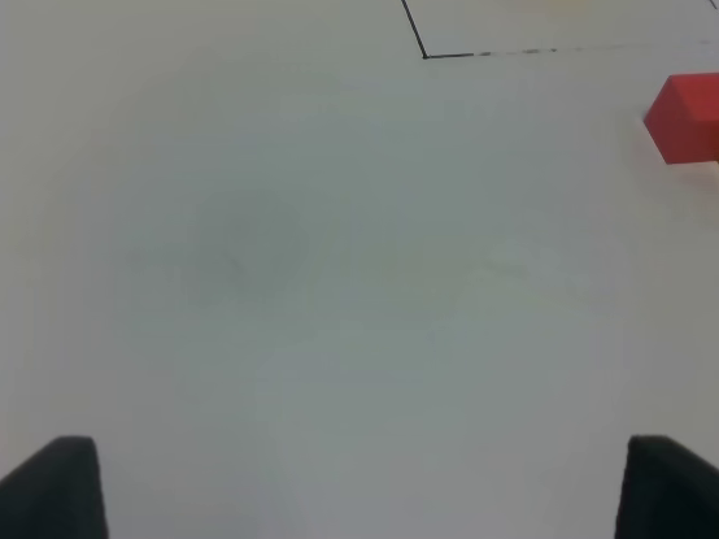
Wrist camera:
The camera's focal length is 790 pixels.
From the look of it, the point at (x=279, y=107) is forty-nine centimetres from the camera.
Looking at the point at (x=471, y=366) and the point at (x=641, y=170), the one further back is the point at (x=641, y=170).
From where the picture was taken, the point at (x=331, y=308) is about forty-one centimetres away.
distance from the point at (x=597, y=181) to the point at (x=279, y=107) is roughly twenty centimetres
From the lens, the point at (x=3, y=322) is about thirty-nine centimetres away.
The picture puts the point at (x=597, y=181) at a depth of forty-eight centimetres.
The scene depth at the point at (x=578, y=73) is fifty-four centimetres.
